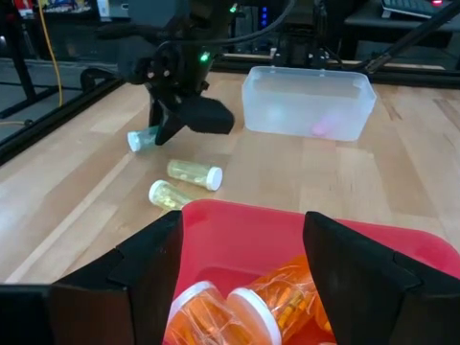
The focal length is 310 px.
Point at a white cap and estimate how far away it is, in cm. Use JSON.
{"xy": [247, 305], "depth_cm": 18.5}
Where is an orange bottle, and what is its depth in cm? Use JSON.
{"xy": [275, 305], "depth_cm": 19.1}
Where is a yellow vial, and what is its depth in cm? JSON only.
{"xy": [203, 175], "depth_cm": 34.9}
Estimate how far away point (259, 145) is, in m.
0.443
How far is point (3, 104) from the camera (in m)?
2.557
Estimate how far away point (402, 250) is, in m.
0.212
